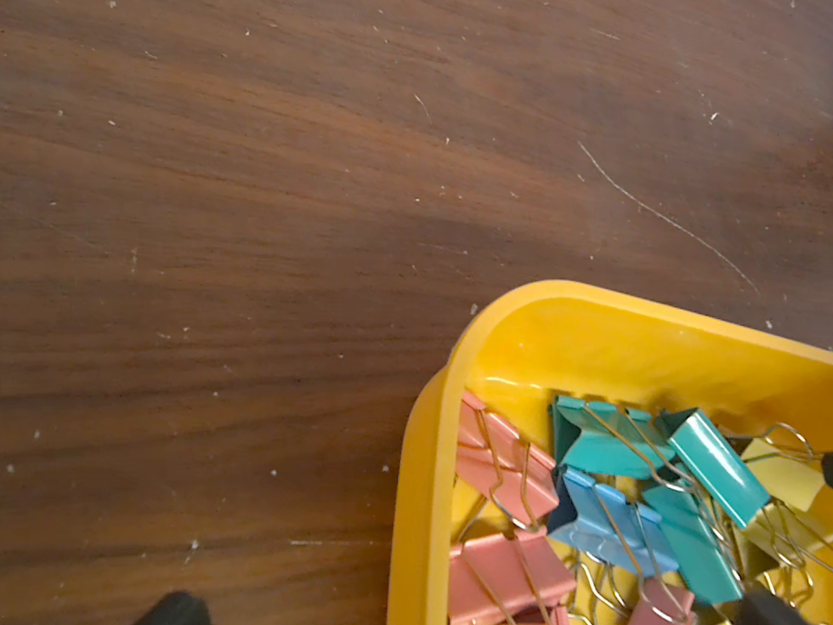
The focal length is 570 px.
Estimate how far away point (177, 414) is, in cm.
18.6
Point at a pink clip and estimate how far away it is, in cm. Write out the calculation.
Location: (506, 468)
Edges: (477, 491), (522, 433)
Size in pixels = sqrt((522 - 477)**2 + (491 - 433)**2) = 73 px
Physical size ~ 2.7 cm
Distance from the camera = focal length * physical size / size in pixels = 570 * 2.7 / 73 = 21.1 cm
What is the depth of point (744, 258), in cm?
34.9
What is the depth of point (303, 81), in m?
0.24
